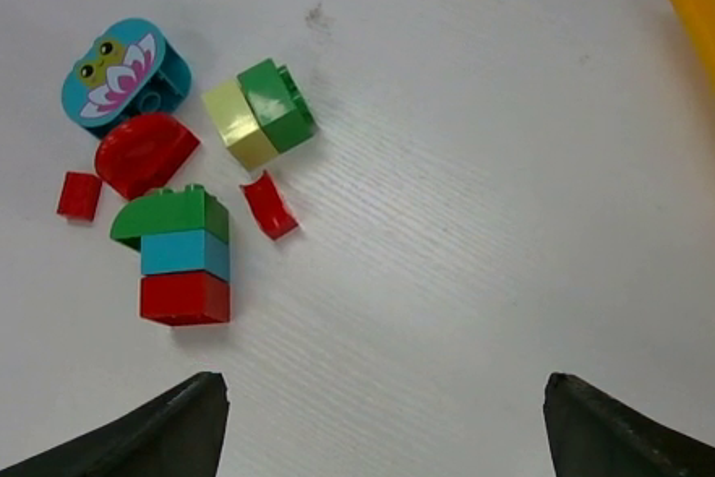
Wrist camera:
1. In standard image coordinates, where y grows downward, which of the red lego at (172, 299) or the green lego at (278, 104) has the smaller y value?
The green lego.
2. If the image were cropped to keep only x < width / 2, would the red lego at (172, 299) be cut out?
No.
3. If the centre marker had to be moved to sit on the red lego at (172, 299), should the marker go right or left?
Left.
